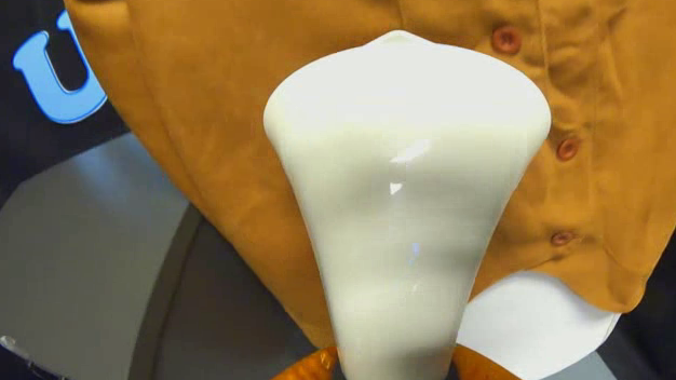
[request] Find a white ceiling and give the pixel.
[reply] I don't see a white ceiling.
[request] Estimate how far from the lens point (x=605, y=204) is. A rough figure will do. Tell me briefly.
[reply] The scene depth at point (x=605, y=204) is 0.19 metres.
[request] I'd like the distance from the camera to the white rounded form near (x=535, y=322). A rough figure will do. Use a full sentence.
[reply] Seen from the camera, the white rounded form near (x=535, y=322) lies at a depth of 0.28 metres.
